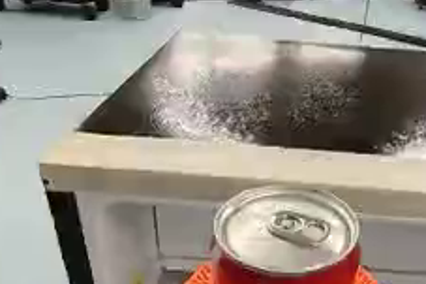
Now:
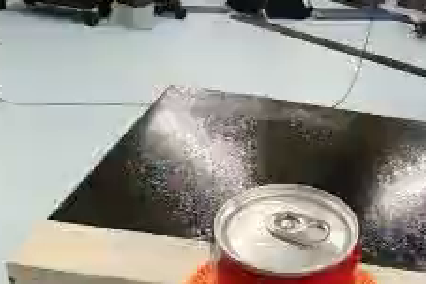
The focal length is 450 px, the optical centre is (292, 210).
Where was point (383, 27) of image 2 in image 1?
[382, 1]
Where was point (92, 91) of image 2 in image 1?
[97, 82]
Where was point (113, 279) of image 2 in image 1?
[142, 173]
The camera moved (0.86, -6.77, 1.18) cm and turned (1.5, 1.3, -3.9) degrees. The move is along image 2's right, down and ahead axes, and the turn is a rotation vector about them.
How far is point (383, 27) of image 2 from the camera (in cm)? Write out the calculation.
Same point in image 1: (382, 1)
Lens distortion: small
With the camera's turn undone = (382, 1) rotated by (-1.5, -1.3, 3.9) degrees = (384, 22)
Shift in y = 22 - 27 = -5 px, too small to triangulate
Depth by eye ≈ 601.4 cm
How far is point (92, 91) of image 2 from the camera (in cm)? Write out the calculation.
Same point in image 1: (97, 82)
Lens distortion: small
With the camera's turn undone = (97, 82) rotated by (-1.5, -1.3, 3.9) degrees = (95, 80)
Shift in y = 80 - 91 = -11 px
Pixels from centre = 80 - 210 = -130 px
Depth = (focal length × move down - pixels from centre × move ahead) / shift = (450 × (-6.77) - (-130) × 1.18) / (-11) = (-3046.5 - (-153.4)) / (-11) = -2893.1 / (-11) = 263.0 cm
